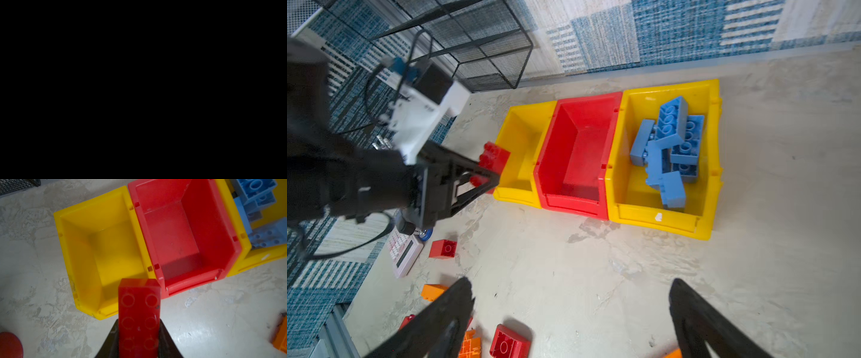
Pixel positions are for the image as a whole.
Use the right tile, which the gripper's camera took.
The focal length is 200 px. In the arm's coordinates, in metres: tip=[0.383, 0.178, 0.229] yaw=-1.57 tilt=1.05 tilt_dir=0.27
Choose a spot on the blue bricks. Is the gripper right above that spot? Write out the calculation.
Blue bricks: at (668, 145)
Going straight down, the gripper lands at: (642, 298)
Error right in the image ~ 0.072 m
Error up in the image ~ 0.167 m
Image right, in the arm's axes = (cos(yaw), sin(yaw)) = (cos(-1.57), sin(-1.57)) = (0.001, -1.000)
Image up, in the arm's axes = (-sin(yaw), cos(yaw)) = (1.000, 0.001)
Move = error right * image right + error up * image up = 0.072 * (0.001, -1.000) + 0.167 * (1.000, 0.001) = (0.167, -0.072) m
New position = tip + move = (0.383, 0.178) + (0.167, -0.072) = (0.550, 0.106) m
Length of the move = sqrt(0.167**2 + (-0.072)**2) = 0.182 m
Lined up (within 0.02 m)? 0.182 >= 0.02, so no
